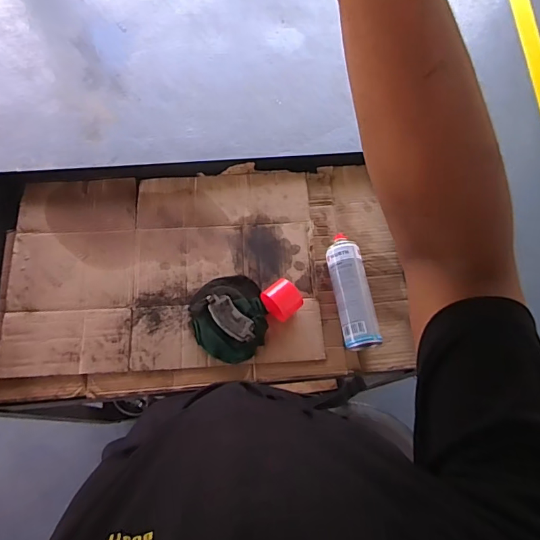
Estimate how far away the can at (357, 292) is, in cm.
82.9
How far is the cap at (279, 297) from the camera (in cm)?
80.9
